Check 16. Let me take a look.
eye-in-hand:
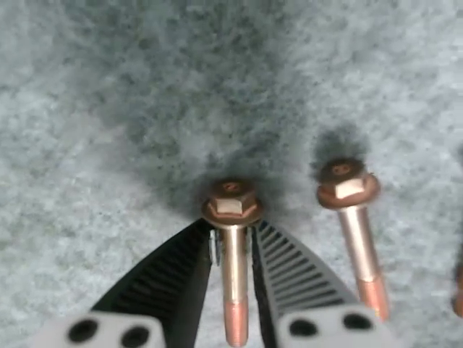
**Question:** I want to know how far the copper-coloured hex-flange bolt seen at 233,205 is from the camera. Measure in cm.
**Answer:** 10.7cm or so.

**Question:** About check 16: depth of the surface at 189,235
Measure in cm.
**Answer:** Looks like 11.3cm.

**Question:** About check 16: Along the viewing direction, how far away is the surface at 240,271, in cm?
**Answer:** Roughly 11.7cm from the viewpoint.

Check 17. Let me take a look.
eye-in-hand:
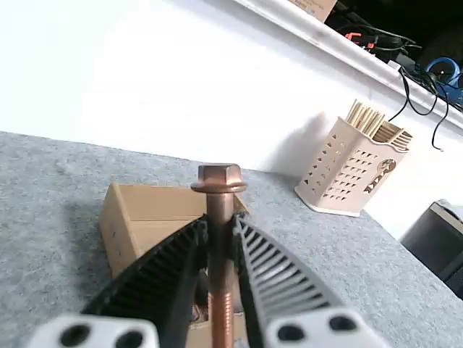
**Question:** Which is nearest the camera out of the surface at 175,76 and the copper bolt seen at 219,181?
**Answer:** The copper bolt seen at 219,181, I think.

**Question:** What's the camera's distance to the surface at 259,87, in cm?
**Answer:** It's roughly 55.5cm from the lens.

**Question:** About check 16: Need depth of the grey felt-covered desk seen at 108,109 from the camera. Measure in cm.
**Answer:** It's 11.2cm away.

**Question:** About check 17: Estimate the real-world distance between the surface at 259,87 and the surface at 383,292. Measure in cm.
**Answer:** Just about 37.2cm.

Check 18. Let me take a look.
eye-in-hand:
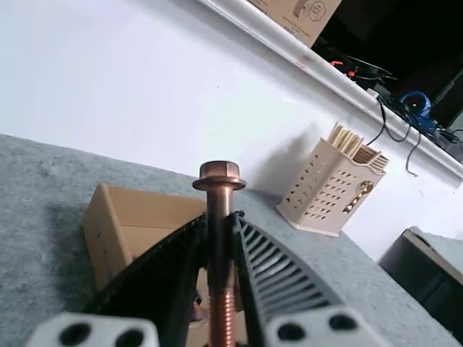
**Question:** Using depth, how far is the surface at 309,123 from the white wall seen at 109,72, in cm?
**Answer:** Looks like 41.7cm.

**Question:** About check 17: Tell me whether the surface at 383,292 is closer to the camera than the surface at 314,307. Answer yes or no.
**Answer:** no

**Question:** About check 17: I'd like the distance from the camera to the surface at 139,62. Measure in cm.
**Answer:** Roughly 43.9cm.

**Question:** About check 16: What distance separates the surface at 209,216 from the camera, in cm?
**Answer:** I'd say 11.1cm.

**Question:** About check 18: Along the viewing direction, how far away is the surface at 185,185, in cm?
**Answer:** It's about 54.9cm away.

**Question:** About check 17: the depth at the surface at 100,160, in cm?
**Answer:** I'd estimate 44.8cm.

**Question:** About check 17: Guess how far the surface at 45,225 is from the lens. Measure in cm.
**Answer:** Around 31.1cm.

